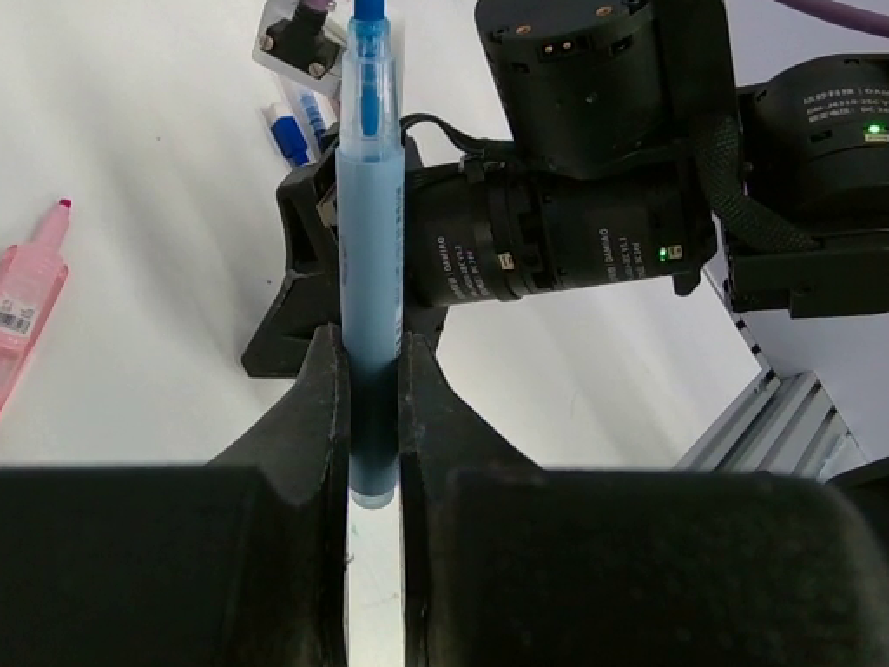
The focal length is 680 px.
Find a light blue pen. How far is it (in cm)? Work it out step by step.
Location: (368, 150)
Opposite edges: (339, 243), (401, 243)
Size in pixels = 401 - 339 = 62 px
Real size ≈ 1.0 cm
Depth = focal length · real size / size in pixels = 680 · 1.0 / 62 = 11.0 cm
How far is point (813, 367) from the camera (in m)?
0.723
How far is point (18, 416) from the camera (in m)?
0.270
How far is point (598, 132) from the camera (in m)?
0.202
